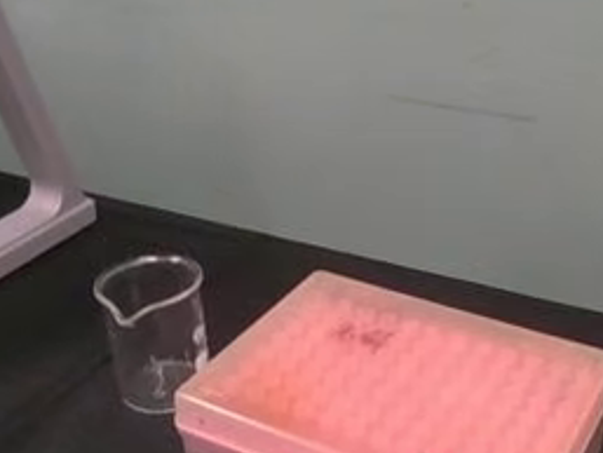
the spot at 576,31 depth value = 61.2 centimeters
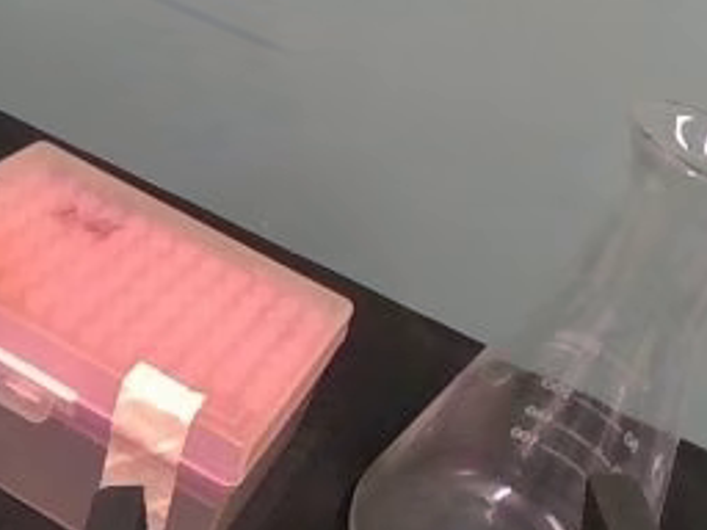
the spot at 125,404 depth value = 26.4 centimeters
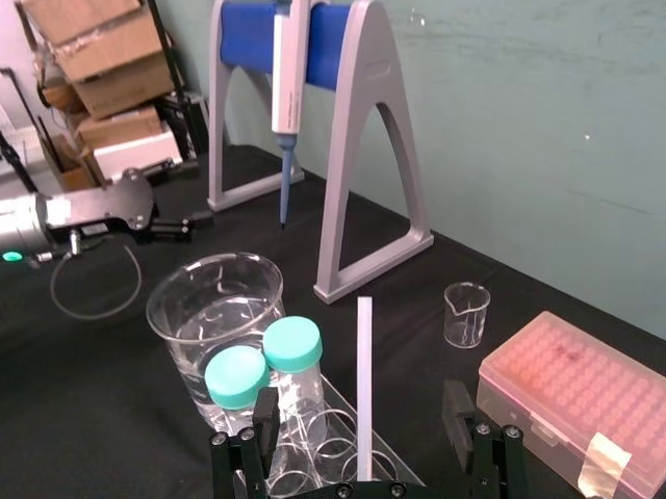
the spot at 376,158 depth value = 97.8 centimeters
